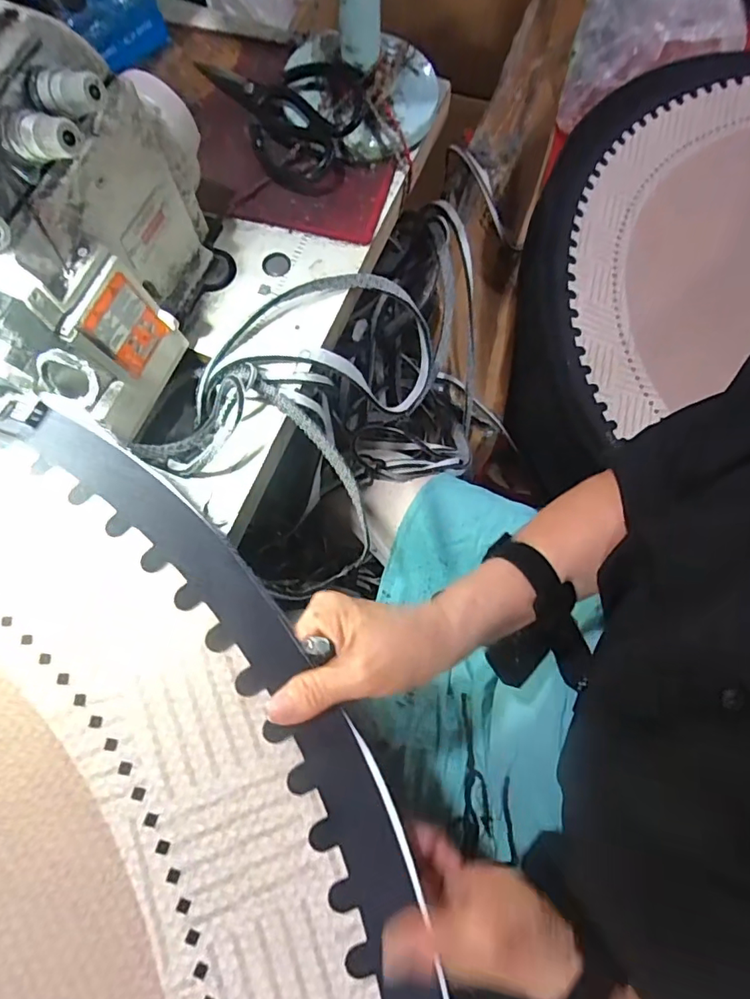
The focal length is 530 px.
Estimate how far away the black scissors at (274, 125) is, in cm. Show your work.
Opposite edges: (204, 76), (363, 76)
Actual size parallel to the image plane ~ 15.7 cm
Apparent size = 363 - 204 = 159 px
Distance from the camera = focal length * actual size / apparent size = 530 * 15.7 / 159 = 52.3 cm
